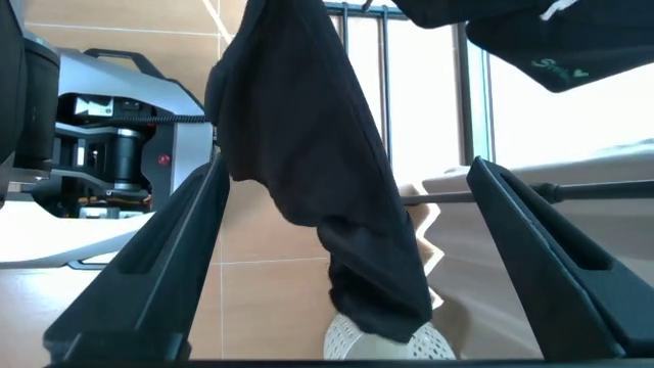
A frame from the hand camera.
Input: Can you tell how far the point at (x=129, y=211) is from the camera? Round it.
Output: 94 cm
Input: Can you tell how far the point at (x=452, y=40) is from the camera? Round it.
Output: 125 cm
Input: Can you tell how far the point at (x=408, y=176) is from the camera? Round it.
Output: 120 cm
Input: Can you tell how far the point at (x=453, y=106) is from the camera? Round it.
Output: 124 cm
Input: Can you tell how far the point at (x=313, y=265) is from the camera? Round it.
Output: 114 cm
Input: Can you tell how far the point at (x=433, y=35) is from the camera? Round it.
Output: 123 cm
